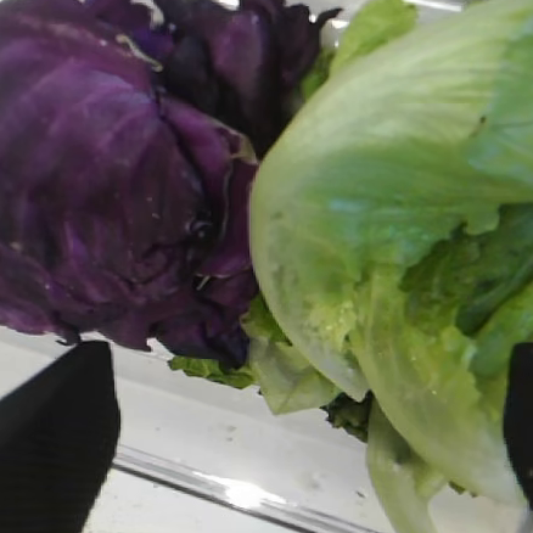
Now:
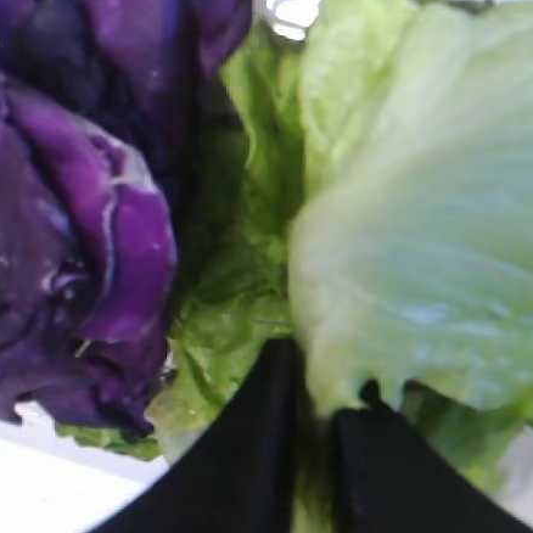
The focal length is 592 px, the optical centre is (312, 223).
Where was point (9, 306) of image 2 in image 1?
[158, 246]
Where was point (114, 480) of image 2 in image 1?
[212, 409]
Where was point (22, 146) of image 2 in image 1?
[172, 136]
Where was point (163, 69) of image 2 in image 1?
[259, 85]
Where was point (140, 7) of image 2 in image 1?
[245, 43]
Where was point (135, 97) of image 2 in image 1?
[240, 104]
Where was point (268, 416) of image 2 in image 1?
on the gripper
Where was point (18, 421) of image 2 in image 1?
[148, 349]
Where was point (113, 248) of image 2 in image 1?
[228, 205]
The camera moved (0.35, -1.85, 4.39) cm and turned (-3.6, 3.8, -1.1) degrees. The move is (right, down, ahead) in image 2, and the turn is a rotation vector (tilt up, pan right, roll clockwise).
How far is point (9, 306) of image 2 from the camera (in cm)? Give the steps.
Match in image 1: (158, 246)
Lens distortion: small
Corrected for the turn = (158, 246) rotated by (3.6, -3.8, 1.1) degrees = (115, 205)
Shift in x = 115 - 9 = 106 px
Pixels from centre = 115 - 312 = -197 px
Depth = (focal length * move right - pixels from centre * move ahead) / shift = (592 * 0.35 - (-197) * 4.39) / 106 = (207.2 - (-864.83)) / 106 = 1072.03 / 106 = 10.1 cm
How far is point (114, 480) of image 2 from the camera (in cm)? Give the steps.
Match in image 1: (212, 409)
Lens distortion: small
Corrected for the turn = (212, 409) rotated by (3.6, -3.8, 1.1) degrees = (170, 369)
Shift in y = 369 - 480 = -111 px
Pixels from centre = 369 - 223 = 146 px
Depth = (focal length * move down - pixels from centre * move ahead) / shift = (592 * (-1.85) - 146 * 4.39) / (-111) = (-1095.2 - 640.94) / (-111) = -1736.14 / (-111) = 15.6 cm
